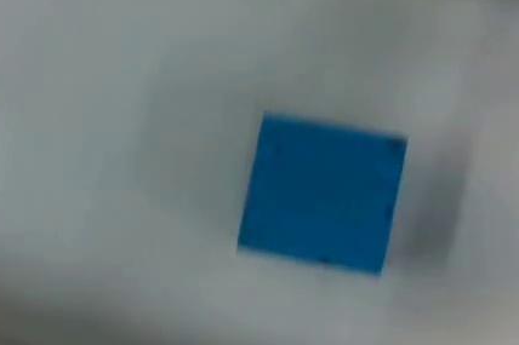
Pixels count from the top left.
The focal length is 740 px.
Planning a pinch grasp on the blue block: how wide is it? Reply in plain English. In reality, the blue block is 5.0 centimetres wide.
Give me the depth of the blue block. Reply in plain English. The distance from the camera to the blue block is 25.7 centimetres.
